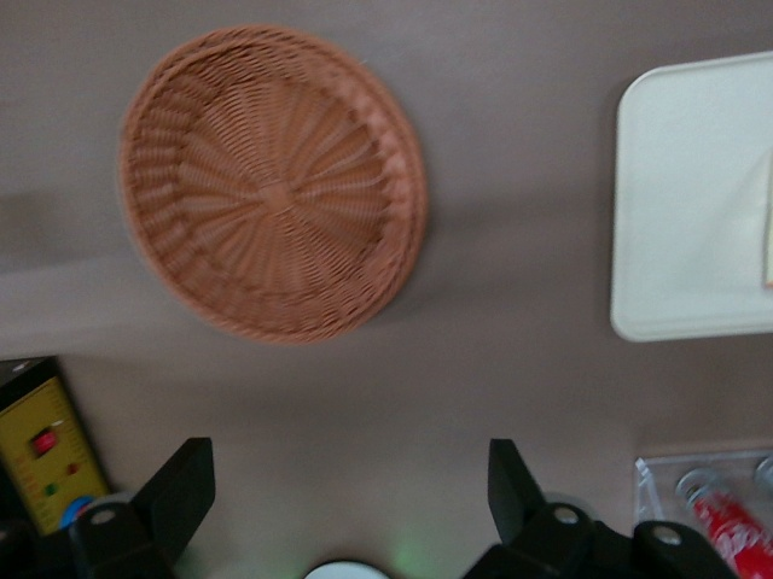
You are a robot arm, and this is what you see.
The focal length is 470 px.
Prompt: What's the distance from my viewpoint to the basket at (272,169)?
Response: 46.9 cm

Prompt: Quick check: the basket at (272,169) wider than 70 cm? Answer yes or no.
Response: no

